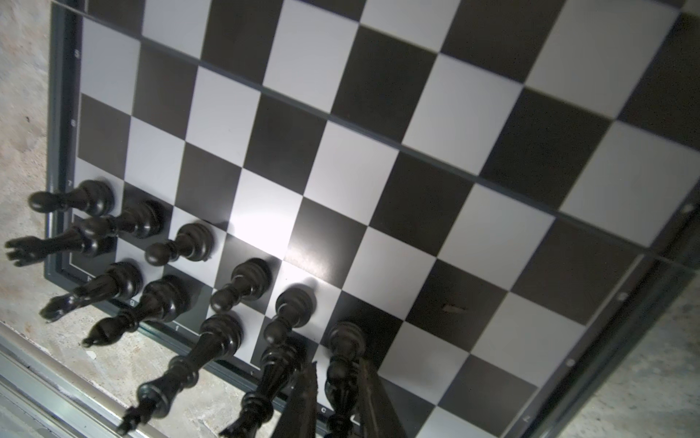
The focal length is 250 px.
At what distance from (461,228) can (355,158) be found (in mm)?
45

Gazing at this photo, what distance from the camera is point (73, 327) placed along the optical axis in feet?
0.563

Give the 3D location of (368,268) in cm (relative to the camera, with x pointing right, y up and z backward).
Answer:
(1.2, -1.2, -9.7)

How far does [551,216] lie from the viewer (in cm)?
8.1

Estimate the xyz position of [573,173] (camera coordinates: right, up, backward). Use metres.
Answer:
(0.075, 0.019, -0.077)

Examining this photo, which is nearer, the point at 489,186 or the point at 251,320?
the point at 489,186

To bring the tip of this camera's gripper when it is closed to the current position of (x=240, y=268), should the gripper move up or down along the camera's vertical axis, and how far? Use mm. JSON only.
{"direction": "up", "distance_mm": 38}

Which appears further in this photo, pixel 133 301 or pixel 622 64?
pixel 133 301

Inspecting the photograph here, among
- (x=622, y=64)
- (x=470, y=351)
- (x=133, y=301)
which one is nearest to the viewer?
(x=622, y=64)

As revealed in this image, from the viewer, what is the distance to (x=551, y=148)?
0.253ft

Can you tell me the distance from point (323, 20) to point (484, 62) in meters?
0.054

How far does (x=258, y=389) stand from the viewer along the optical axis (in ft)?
0.312

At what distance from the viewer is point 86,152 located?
11.5cm

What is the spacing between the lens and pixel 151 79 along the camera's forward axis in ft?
0.328

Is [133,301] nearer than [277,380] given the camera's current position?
No

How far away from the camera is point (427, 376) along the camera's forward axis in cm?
10.1

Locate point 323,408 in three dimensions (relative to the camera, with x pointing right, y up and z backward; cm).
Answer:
(-0.7, -7.6, -11.6)

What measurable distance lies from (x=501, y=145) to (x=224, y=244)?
11.2 cm

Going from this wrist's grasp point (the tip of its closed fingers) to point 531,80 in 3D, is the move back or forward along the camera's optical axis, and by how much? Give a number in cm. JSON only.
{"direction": "back", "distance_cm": 2.0}

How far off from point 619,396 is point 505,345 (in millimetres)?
68

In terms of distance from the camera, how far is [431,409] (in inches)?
4.10

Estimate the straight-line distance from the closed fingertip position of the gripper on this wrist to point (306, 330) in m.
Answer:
0.022

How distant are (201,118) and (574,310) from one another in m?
0.154

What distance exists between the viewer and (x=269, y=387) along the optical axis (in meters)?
0.096

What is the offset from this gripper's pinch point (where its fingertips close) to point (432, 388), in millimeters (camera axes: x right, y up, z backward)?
(41, -9, -8)

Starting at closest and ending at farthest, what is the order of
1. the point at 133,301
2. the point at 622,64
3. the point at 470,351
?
1. the point at 622,64
2. the point at 470,351
3. the point at 133,301

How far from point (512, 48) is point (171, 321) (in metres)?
0.166
